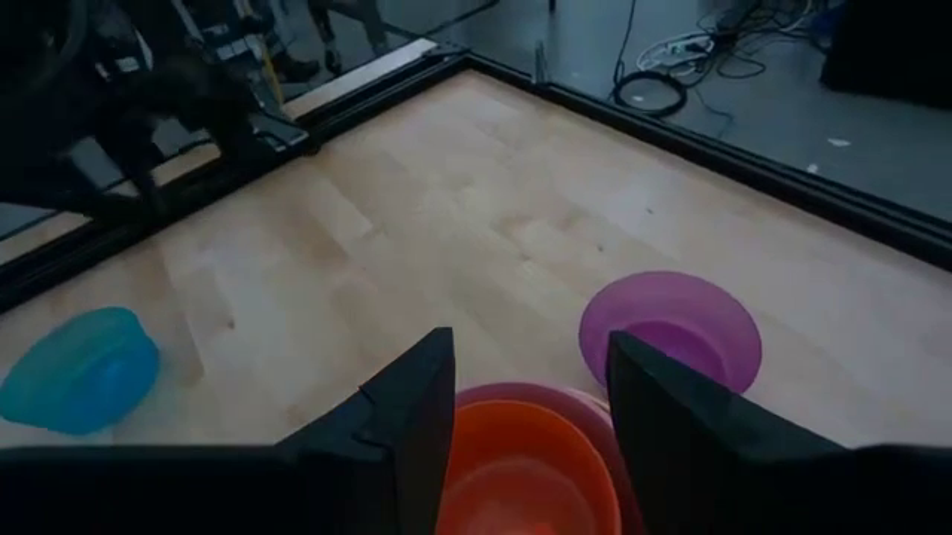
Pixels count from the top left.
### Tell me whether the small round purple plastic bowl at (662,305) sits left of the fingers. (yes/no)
No

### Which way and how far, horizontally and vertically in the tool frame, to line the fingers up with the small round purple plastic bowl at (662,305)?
It's 5.3 inches to the right and 4.1 inches down in the gripper's frame.

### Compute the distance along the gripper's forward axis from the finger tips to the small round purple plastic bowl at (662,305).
10.0 inches or so.

